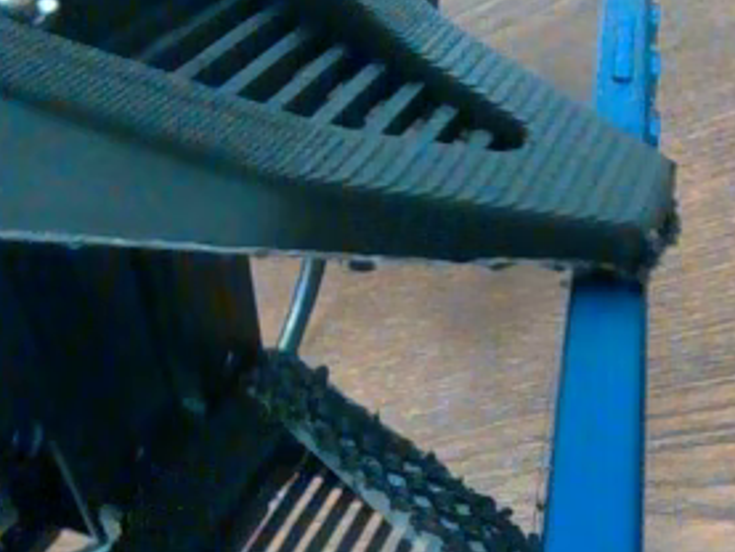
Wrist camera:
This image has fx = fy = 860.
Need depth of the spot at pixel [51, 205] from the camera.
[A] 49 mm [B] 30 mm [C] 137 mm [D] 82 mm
[D] 82 mm
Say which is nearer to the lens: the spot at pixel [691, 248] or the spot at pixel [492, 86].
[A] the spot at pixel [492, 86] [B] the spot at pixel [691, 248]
[A] the spot at pixel [492, 86]
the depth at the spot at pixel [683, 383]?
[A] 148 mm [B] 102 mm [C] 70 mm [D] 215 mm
[D] 215 mm
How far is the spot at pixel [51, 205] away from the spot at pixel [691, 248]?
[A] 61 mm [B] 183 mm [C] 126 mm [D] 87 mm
[B] 183 mm
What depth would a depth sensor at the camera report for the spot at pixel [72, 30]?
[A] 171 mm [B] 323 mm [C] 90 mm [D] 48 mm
[C] 90 mm
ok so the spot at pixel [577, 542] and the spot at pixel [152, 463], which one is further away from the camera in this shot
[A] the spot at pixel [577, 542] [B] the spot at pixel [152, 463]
[B] the spot at pixel [152, 463]
